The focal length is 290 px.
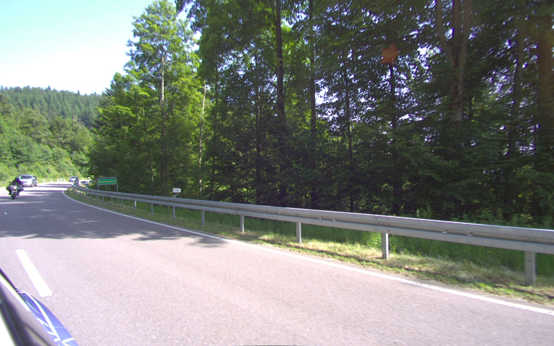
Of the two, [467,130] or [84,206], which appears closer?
[467,130]

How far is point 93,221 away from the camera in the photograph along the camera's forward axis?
10.3m

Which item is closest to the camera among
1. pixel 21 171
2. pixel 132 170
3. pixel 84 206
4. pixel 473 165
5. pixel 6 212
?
pixel 473 165

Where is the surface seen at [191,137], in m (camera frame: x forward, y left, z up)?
(29.50, 8.29, 3.45)

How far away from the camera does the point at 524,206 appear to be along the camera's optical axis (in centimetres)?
868

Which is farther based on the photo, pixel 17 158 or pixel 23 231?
pixel 17 158

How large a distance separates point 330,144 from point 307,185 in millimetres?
1630

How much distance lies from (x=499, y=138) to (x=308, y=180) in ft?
20.1

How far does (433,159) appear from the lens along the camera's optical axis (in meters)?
8.51

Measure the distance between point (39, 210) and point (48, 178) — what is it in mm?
79920

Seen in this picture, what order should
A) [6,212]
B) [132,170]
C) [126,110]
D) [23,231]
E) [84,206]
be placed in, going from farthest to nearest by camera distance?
[126,110]
[132,170]
[84,206]
[6,212]
[23,231]

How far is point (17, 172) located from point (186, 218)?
81521mm

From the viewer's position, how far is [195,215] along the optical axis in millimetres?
13492

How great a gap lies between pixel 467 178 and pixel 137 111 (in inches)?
1044

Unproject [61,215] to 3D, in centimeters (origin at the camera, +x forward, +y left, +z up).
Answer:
(1212, 891, -178)

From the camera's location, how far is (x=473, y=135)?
8.43 m

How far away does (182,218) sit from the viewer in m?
11.6

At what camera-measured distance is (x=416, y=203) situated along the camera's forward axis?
9569 mm

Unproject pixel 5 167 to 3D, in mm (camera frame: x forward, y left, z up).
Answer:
(64487, 59785, 932)

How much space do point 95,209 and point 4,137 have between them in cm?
8138

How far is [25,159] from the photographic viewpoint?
7238 centimetres

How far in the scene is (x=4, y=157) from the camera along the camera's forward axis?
68439mm

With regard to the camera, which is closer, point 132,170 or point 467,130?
point 467,130
